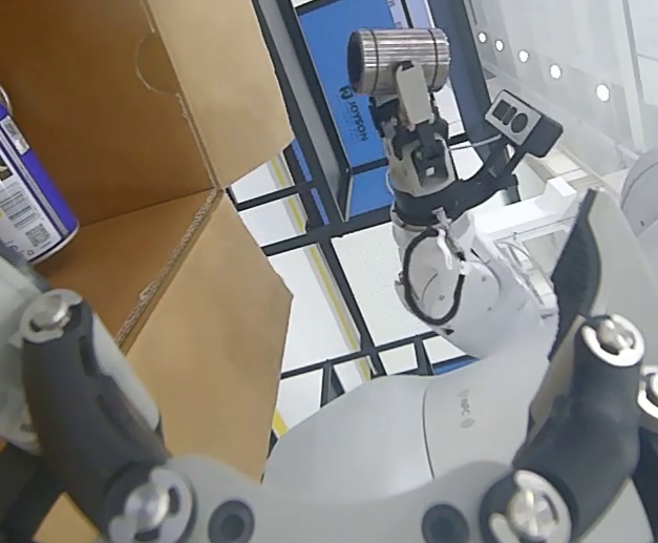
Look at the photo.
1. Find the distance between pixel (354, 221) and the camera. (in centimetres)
The depth is 98.9 centimetres.
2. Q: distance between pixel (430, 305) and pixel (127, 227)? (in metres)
My estimate is 0.285 metres.
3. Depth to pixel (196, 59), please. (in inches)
I'd estimate 16.0 inches.
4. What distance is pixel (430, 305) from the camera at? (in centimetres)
Depth: 49.7 centimetres.
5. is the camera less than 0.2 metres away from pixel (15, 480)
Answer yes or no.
yes
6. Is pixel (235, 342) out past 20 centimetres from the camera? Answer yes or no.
yes
